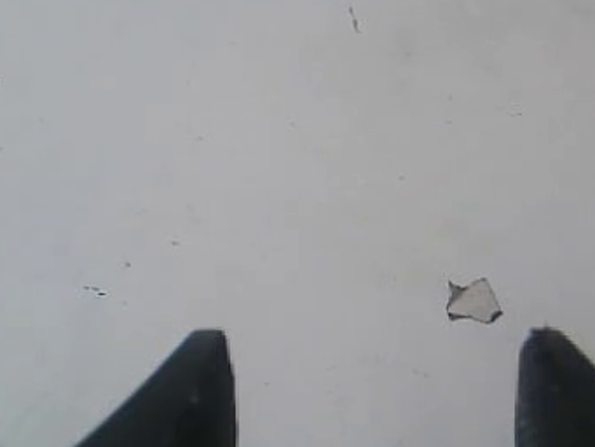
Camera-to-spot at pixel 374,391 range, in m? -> ~0.31m
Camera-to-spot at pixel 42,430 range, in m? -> ~0.30m
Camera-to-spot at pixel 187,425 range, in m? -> ~0.10m
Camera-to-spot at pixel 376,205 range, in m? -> ~0.38m
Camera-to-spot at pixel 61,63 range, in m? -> ~0.47m
